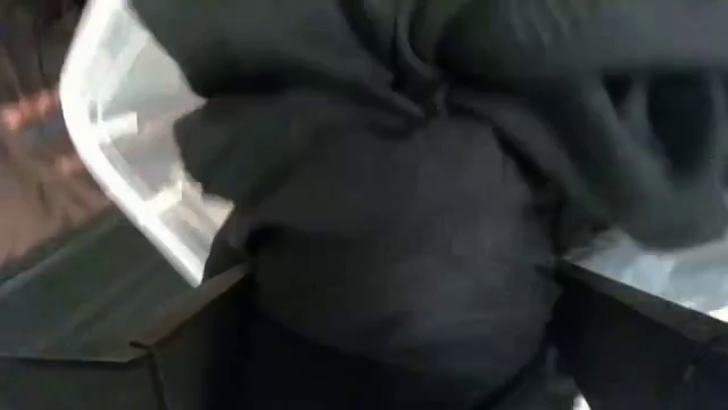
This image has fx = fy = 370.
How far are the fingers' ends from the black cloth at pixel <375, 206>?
3.5 cm.
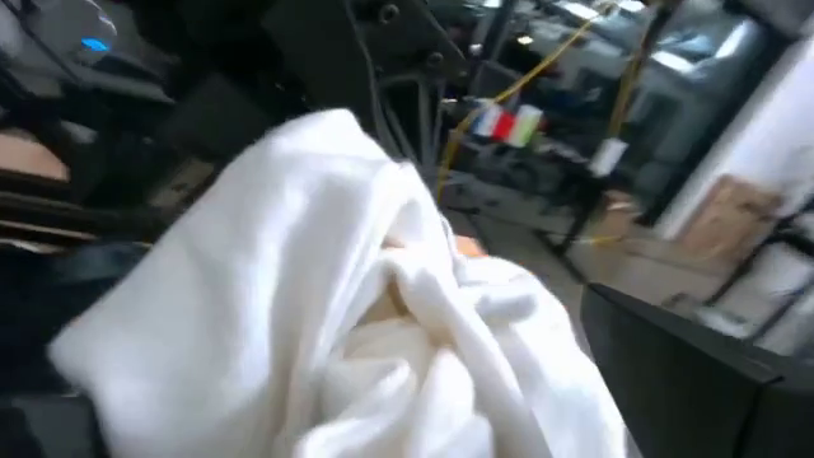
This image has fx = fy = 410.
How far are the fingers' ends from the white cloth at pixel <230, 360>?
5.9 cm.
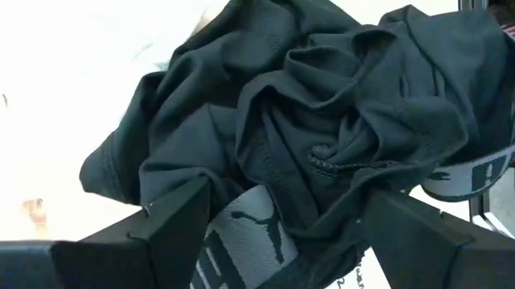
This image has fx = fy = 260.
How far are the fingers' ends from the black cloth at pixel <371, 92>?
5.2 cm.
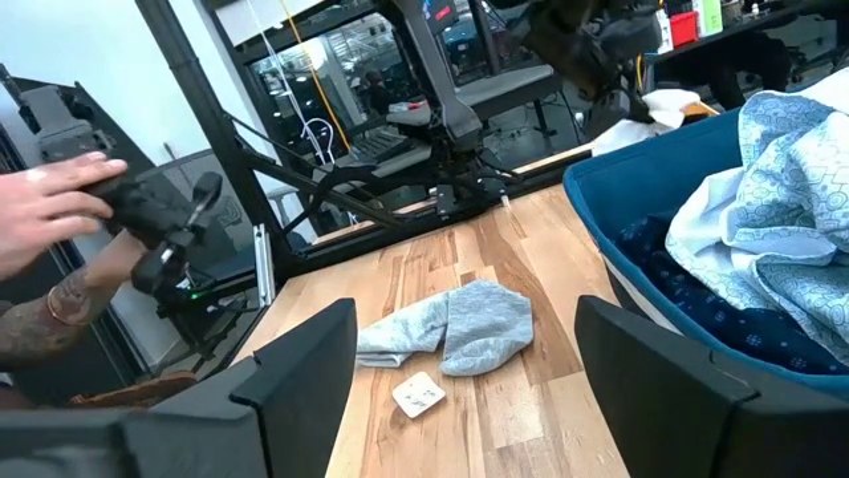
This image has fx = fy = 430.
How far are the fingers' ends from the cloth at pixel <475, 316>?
31.5 cm.
